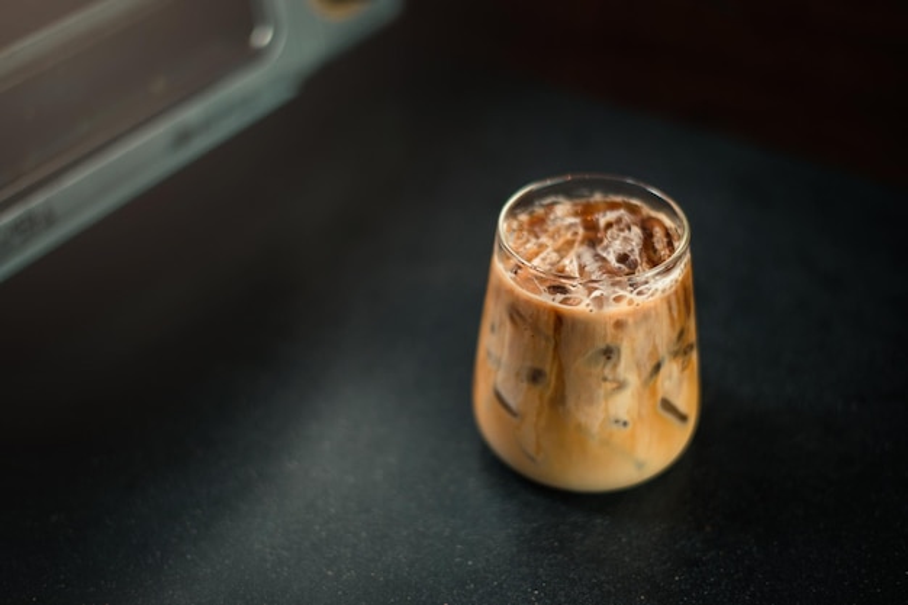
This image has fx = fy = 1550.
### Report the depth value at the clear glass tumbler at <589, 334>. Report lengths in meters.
about 0.558 m

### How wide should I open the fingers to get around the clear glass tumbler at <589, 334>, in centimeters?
about 7.9 cm

